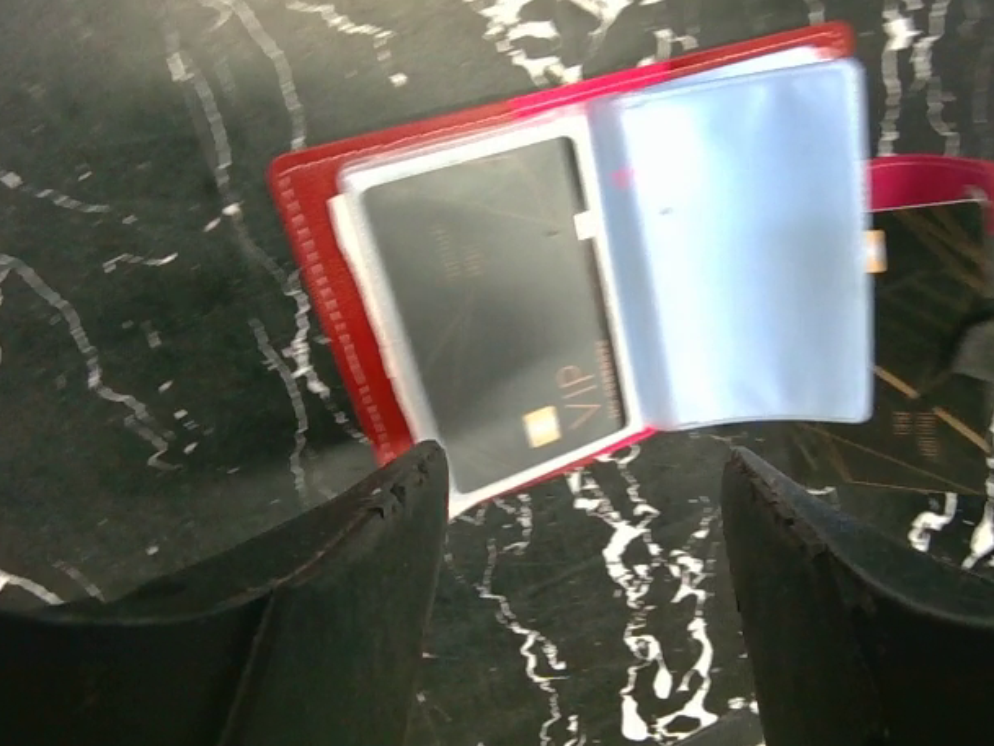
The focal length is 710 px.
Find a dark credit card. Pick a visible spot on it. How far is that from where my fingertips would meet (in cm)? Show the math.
Where the fingertips would meet: at (581, 456), depth ≈ 14.9 cm
Dark credit card: at (487, 258), depth ≈ 17.5 cm
Forward = object depth - fingertip depth = 17.5 - 14.9 = 2.6 cm
Right of the fingertips ≈ -2.4 cm
Down from the fingertips ≈ -4.6 cm
Total distance = √(forward² + right² + down²) = √(2.6² + (-2.4)² + (-4.6)²) = 5.8 cm
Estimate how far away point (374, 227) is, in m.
0.162
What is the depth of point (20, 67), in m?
0.135
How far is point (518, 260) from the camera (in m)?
0.178
